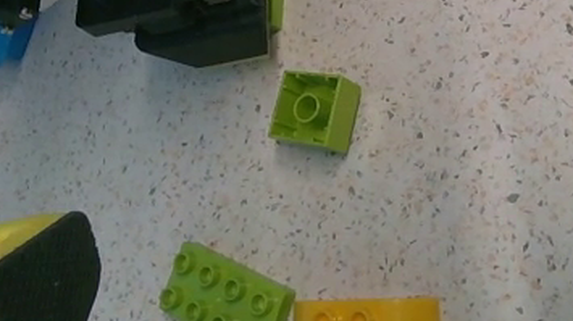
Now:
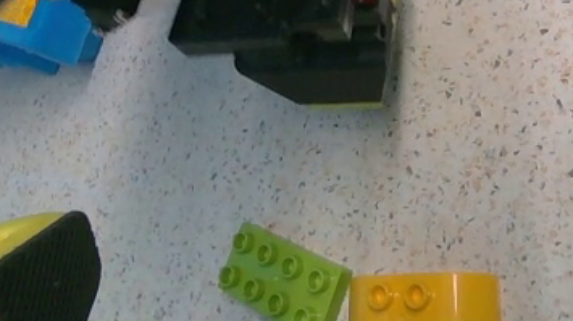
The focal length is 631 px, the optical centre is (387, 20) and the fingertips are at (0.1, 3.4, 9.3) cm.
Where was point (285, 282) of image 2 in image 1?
[228, 305]
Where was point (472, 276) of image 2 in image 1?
[413, 301]
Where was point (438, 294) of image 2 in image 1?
[380, 320]
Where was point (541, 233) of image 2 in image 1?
[480, 256]
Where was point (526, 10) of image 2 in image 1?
[468, 32]
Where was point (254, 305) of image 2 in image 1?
out of view
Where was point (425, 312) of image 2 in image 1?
out of view
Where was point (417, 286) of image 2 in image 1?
[360, 313]
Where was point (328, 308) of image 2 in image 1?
out of view
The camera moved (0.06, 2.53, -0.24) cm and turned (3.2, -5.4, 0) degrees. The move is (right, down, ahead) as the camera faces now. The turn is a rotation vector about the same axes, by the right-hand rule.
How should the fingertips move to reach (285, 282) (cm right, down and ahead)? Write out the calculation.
Same point in image 1: (228, 305)
Lens distortion: small
Without the rotation = (228, 305) rotated by (-3.2, 5.4, 0) degrees = (287, 343)
Parallax in y = 343 - 282 = 61 px
Pixels from centre = 343 - 20 = 323 px
Depth = (focal length * move down - pixels from centre * move ahead) / parallax = (631 * 2.53 - 323 * (-0.24)) / 61 = (1596.43 - (-77.52)) / 61 = 1673.95 / 61 = 27.4 cm
Right of the camera = (x - centre x) * depth / focal length = (285 - 387) * 27.4 / 631 = -4.4 cm
Down from the camera = (y - centre y) * depth / focal length = (282 - 20) * 27.4 / 631 = 11.4 cm
From the fingertips = (right, down, depth) - fingertips = (-4.4, 11.4, 27.4) - (0.1, 3.4, 9.3) = (-4.5, 8.0, 18.1) cm
Would closing now pinch that exact spot? no
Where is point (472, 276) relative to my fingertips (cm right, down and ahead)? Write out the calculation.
Same point in image 1: (413, 301)
Lens distortion: small
Without the rotation = (413, 301) rotated by (-3.2, 5.4, 0) degrees = (475, 347)
Parallax in y = 347 - 276 = 71 px
Pixels from centre = 347 - 20 = 327 px
Depth = (focal length * move down - pixels from centre * move ahead) / parallax = (631 * 2.53 - 327 * (-0.24)) / 71 = (1596.43 - (-78.48)) / 71 = 1674.91 / 71 = 23.6 cm
Right of the camera = (x - centre x) * depth / focal length = (472 - 387) * 23.6 / 631 = 3.2 cm
Down from the camera = (y - centre y) * depth / focal length = (276 - 20) * 23.6 / 631 = 9.6 cm
From the fingertips = (right, down, depth) - fingertips = (3.2, 9.6, 23.6) - (0.1, 3.4, 9.3) = (3.1, 6.2, 14.3) cm
Would closing now pinch that exact spot? no
